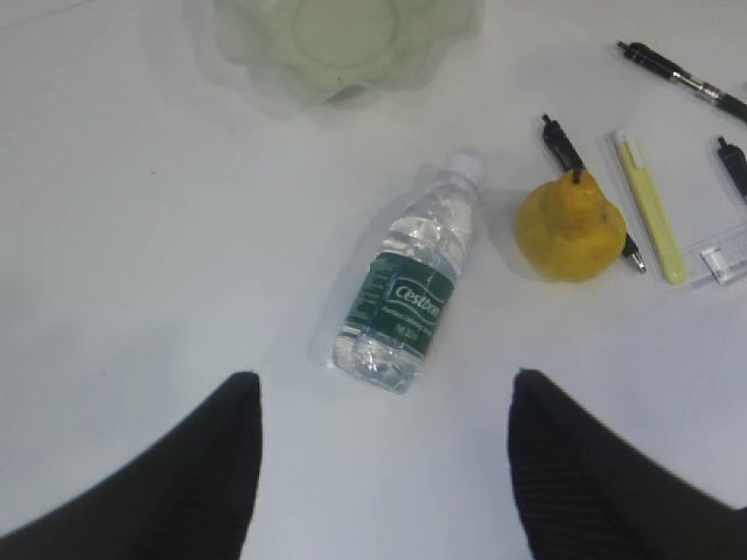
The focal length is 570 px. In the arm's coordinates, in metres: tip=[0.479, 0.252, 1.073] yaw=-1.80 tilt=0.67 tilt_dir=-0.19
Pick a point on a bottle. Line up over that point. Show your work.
Bottle: pixel (382, 343)
Spot straight below the gripper: (390, 433)
Gap right in the image ~ -0.004 m
Gap up in the image ~ 0.053 m
Image right, in the arm's axes = (cos(yaw), sin(yaw)) = (cos(-1.80), sin(-1.80)) = (-0.227, -0.974)
Image up, in the arm's axes = (-sin(yaw), cos(yaw)) = (0.974, -0.227)
Move = gap right * image right + gap up * image up = -0.004 * (-0.227, -0.974) + 0.053 * (0.974, -0.227) = (0.053, -0.008) m
Target = tip + move = (0.479, 0.252) + (0.053, -0.008) = (0.532, 0.244) m
Distance to move = sqrt(0.053**2 + (-0.008)**2) = 0.054 m
Lined up before the move (within 0.02 m)? 0.054 >= 0.02, so no
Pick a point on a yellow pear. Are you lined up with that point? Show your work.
Yellow pear: pixel (572, 232)
Spot straight below the gripper: (390, 433)
Gap right in the image ~ 0.119 m
Gap up in the image ~ 0.125 m
Image right, in the arm's axes = (cos(yaw), sin(yaw)) = (cos(-1.80), sin(-1.80)) = (-0.227, -0.974)
Image up, in the arm's axes = (-sin(yaw), cos(yaw)) = (0.974, -0.227)
Move = gap right * image right + gap up * image up = 0.119 * (-0.227, -0.974) + 0.125 * (0.974, -0.227) = (0.095, -0.144) m
Target = tip + move = (0.479, 0.252) + (0.095, -0.144) = (0.574, 0.108) m
Distance to move = sqrt(0.095**2 + (-0.144)**2) = 0.173 m
Lined up (within 0.02 m)? 0.173 >= 0.02, so no
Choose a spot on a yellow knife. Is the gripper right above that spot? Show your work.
Yellow knife: pixel (642, 181)
Spot straight below the gripper: (390, 433)
Gap right in the image ~ 0.192 m
Gap up in the image ~ 0.186 m
Image right, in the arm's axes = (cos(yaw), sin(yaw)) = (cos(-1.80), sin(-1.80)) = (-0.227, -0.974)
Image up, in the arm's axes = (-sin(yaw), cos(yaw)) = (0.974, -0.227)
Move = gap right * image right + gap up * image up = 0.192 * (-0.227, -0.974) + 0.186 * (0.974, -0.227) = (0.138, -0.229) m
Target = tip + move = (0.479, 0.252) + (0.138, -0.229) = (0.617, 0.023) m
Distance to move = sqrt(0.138**2 + (-0.229)**2) = 0.267 m
Lined up (within 0.02 m)? 0.267 >= 0.02, so no
